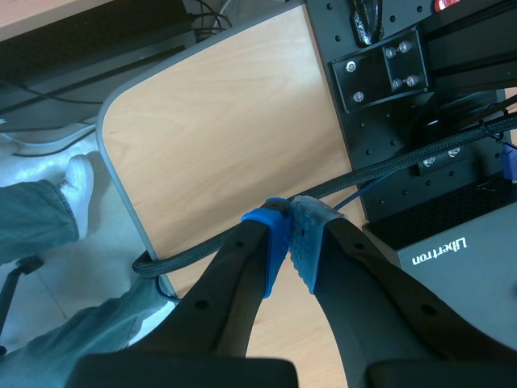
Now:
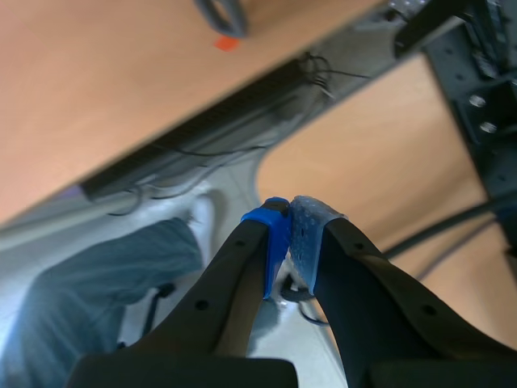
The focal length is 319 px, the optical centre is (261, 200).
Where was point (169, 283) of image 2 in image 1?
[34, 257]
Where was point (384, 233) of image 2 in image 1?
[251, 201]
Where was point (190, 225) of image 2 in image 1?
[62, 189]
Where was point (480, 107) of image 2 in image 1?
[352, 74]
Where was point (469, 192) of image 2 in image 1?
[338, 164]
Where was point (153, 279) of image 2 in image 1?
[6, 251]
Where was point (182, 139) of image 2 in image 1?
[28, 74]
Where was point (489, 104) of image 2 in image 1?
[361, 72]
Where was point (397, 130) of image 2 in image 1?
[270, 87]
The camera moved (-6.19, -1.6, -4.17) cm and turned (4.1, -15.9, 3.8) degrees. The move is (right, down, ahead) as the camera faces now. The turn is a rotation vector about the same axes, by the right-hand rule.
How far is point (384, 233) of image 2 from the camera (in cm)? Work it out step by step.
Match in image 1: (251, 201)
Lens distortion: small
Without the rotation = (251, 201) rotated by (-4.1, 15.9, -3.8) degrees = (342, 222)
Parallax in x = 342 - 384 = -42 px
Pixels from centre = 342 - 261 = 81 px
Depth = (focal length · move right - pixels from centre · move ahead) / parallax = (319 · (-6.19) - 81 · (-4.17)) / (-42) = (-1974.61 - (-337.77)) / (-42) = -1636.84 / (-42) = 39.0 cm
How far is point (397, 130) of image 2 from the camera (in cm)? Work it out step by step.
Match in image 1: (270, 87)
Lens distortion: small
Without the rotation = (270, 87) rotated by (-4.1, 15.9, -3.8) degrees = (353, 105)
Parallax in x = 353 - 397 = -44 px
Pixels from centre = 353 - 261 = 92 px
Depth = (focal length · move right - pixels from centre · move ahead) / parallax = (319 · (-6.19) - 92 · (-4.17)) / (-44) = (-1974.61 - (-383.64)) / (-44) = -1590.97 / (-44) = 36.2 cm
